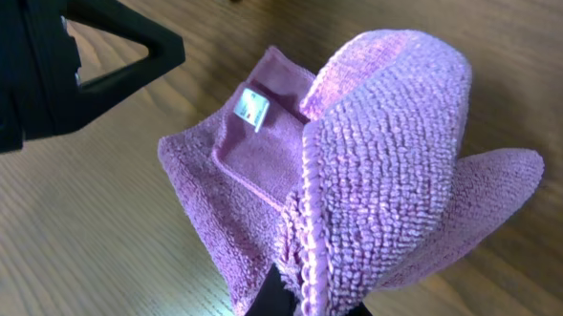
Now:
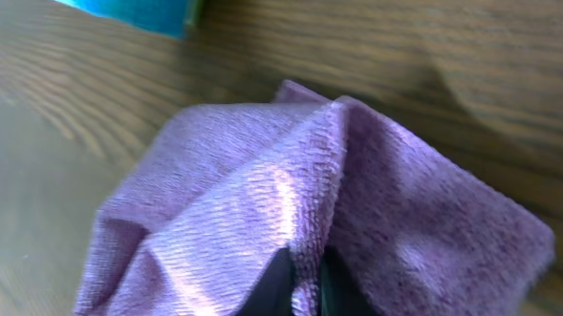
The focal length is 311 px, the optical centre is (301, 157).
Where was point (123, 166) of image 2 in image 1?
hidden
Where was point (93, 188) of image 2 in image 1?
hidden
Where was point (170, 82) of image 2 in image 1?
[191, 28]
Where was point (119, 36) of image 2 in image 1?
out of view
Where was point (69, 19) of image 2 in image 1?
out of view
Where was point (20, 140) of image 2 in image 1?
out of view
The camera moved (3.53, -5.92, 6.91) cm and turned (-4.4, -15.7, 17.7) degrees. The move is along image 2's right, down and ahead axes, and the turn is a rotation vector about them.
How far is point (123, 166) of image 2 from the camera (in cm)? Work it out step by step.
In image 1: hidden, so can't triangulate
Estimated depth ≈ 23.2 cm
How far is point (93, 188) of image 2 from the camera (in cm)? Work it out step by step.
In image 1: hidden, so can't triangulate
Estimated depth ≈ 25.3 cm
